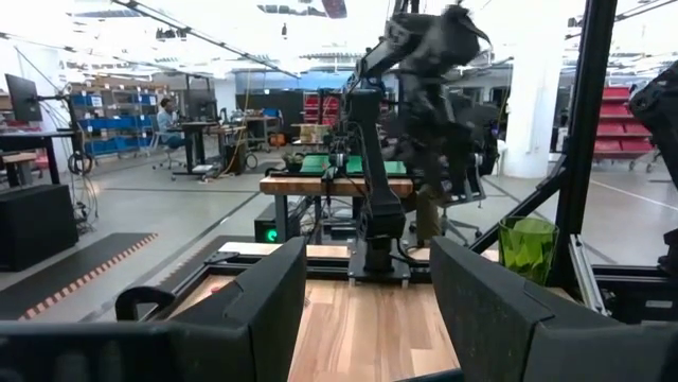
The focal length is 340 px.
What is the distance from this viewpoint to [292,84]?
5.64m

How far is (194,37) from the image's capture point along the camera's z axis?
5357mm

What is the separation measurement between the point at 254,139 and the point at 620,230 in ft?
16.02

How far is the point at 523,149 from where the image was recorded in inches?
186.60

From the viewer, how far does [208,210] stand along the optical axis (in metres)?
4.05

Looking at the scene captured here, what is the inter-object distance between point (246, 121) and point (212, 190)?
1.34 meters

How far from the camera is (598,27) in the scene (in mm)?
561

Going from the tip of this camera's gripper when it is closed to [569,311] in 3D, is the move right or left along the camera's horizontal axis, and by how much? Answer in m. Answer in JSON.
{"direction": "right", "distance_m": 0.031}

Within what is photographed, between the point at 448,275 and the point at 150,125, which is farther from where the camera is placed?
the point at 150,125

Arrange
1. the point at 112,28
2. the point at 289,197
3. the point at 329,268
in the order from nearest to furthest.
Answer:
the point at 329,268
the point at 289,197
the point at 112,28

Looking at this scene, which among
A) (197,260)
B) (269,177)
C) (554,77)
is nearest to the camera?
(269,177)

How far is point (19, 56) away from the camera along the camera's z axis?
12.894ft

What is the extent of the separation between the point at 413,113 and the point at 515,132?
497.6cm

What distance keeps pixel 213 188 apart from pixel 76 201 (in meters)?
1.71

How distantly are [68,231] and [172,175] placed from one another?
2.78 m

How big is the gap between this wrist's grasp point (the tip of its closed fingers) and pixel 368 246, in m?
0.61

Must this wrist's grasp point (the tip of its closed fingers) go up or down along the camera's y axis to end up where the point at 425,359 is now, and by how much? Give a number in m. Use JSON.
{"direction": "down", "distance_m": 0.217}

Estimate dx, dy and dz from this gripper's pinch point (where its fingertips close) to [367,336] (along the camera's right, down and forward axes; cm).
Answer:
(3.0, 20.5, 42.7)

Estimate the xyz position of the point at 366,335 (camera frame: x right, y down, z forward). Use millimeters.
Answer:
(39, 224, 539)

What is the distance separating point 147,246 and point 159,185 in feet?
8.15

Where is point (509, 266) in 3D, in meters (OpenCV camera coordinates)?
(0.294, 0.128, 0.597)

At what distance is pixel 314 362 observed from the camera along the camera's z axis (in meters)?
0.48

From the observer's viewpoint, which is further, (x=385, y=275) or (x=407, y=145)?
(x=385, y=275)

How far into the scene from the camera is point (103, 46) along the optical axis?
505.8 cm

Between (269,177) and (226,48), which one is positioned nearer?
(269,177)

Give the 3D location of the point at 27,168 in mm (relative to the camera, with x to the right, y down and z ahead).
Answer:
(-2945, -239, 3178)

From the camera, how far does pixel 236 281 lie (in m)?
0.07
